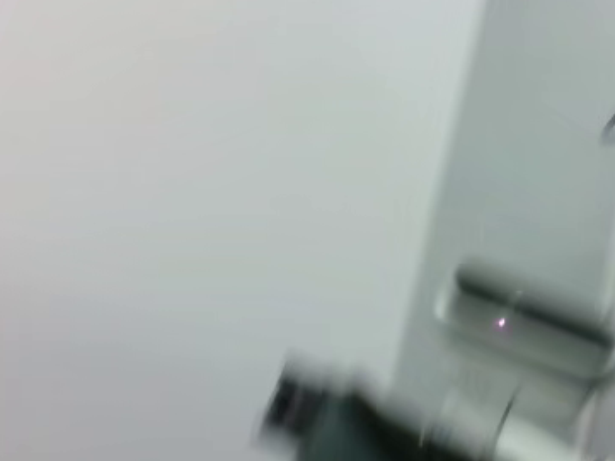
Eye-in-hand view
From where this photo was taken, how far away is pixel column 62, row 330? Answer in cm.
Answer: It's about 81.3 cm away.
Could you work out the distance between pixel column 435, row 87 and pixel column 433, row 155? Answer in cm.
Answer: ~5.7 cm
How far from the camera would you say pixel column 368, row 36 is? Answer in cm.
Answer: Roughly 86.4 cm.
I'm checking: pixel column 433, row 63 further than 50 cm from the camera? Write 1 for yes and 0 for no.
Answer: 1
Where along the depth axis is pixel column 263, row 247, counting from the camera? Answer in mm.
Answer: The depth is 833 mm.
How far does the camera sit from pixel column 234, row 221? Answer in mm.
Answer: I'd say 835 mm.
